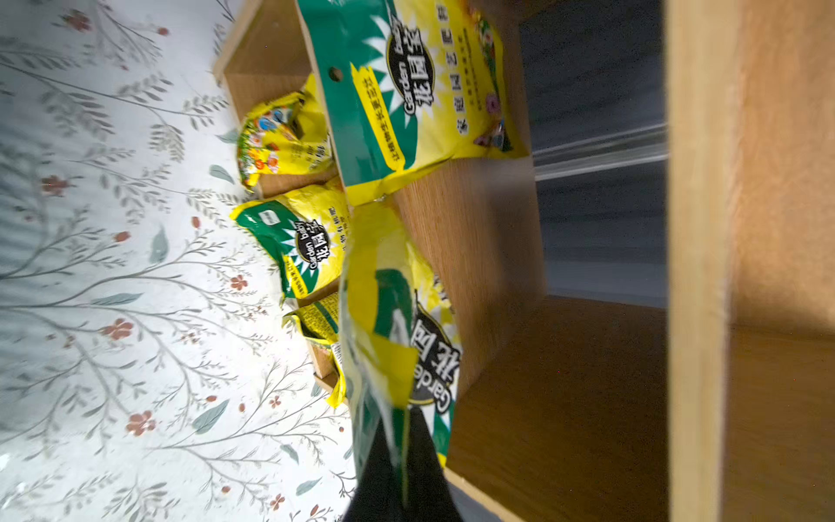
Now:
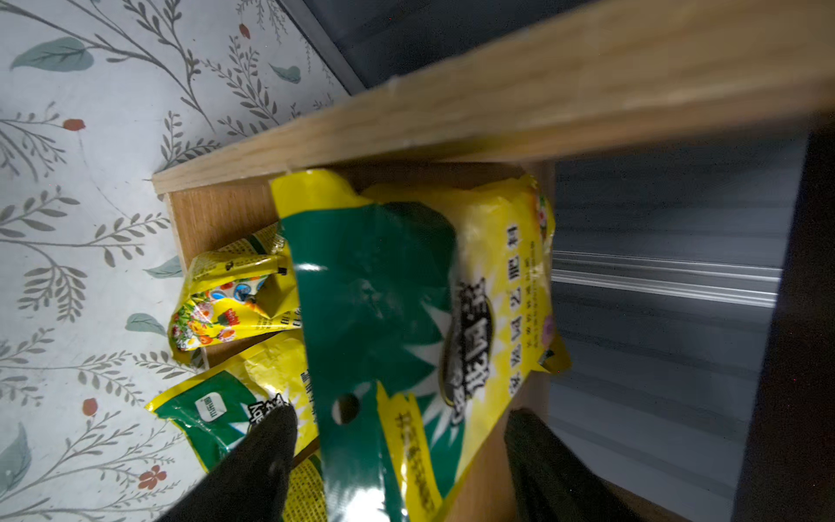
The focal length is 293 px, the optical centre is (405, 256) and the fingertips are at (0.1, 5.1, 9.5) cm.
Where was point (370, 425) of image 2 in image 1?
[349, 86]
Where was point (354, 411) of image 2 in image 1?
[339, 76]
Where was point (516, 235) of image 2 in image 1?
[446, 14]
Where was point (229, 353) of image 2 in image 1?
[277, 193]
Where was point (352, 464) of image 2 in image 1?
[341, 107]
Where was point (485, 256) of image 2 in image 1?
[417, 14]
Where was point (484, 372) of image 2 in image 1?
[429, 96]
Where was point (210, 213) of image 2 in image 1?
[252, 91]
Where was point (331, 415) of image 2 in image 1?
[327, 76]
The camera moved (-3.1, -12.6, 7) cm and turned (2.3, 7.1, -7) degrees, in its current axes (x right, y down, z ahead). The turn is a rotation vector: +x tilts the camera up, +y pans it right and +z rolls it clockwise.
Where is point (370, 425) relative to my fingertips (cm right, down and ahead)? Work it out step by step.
In image 1: (349, 86)
Lens distortion: small, but non-square pixels can throw off triangulation
Estimated depth ≈ 8.3 cm
Right of the camera ≈ -1.0 cm
Down from the camera ≈ 4.5 cm
From the fingertips = (right, down, depth) − fingertips = (-1.0, 4.5, 8.3) − (0.1, 5.1, 9.5) = (-1.1, -0.6, -1.2) cm
Is that point where the fingertips would close? maybe
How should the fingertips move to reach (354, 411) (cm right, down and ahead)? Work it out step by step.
In image 1: (339, 76)
Lens distortion: small, but non-square pixels can throw off triangulation
Estimated depth ≈ 8.1 cm
Right of the camera ≈ -1.4 cm
Down from the camera ≈ 4.0 cm
From the fingertips = (right, down, depth) − fingertips = (-1.4, 4.0, 8.1) − (0.1, 5.1, 9.5) = (-1.5, -1.1, -1.4) cm
Is that point where the fingertips would close? maybe
